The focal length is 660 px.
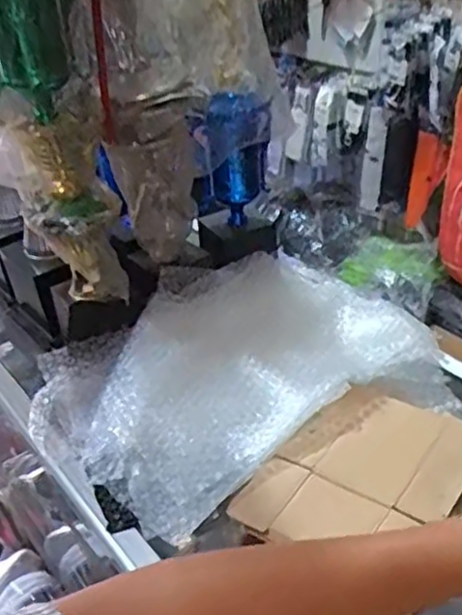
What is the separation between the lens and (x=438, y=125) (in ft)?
6.95

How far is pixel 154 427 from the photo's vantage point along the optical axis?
2.113ft

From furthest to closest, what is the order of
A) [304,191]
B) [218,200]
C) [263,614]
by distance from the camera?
[304,191] → [218,200] → [263,614]

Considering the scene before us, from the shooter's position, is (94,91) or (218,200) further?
(218,200)

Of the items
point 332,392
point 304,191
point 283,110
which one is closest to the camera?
point 332,392

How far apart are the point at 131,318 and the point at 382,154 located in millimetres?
1875

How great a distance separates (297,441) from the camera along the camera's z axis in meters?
0.62

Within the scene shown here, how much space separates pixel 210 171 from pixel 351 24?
2.06m

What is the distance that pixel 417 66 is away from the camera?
2.16 metres

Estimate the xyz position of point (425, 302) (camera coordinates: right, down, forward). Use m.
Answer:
(0.669, -0.013, 2.275)

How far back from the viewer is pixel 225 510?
560 mm

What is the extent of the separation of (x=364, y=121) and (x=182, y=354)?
1963 millimetres

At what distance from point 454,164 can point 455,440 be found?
164.3cm

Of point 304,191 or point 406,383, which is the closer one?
point 406,383

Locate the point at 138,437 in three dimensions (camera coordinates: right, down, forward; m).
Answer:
(-0.092, 0.130, 0.643)

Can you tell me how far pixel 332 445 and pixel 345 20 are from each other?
7.735 feet

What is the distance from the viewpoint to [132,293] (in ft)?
2.45

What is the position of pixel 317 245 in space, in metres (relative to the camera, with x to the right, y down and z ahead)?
(0.365, -0.256, 2.819)

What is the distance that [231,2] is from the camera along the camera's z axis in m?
0.74

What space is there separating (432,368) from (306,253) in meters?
2.16

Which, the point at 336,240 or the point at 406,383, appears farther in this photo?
the point at 336,240

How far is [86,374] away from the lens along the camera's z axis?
0.72 meters

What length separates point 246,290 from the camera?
31.99 inches
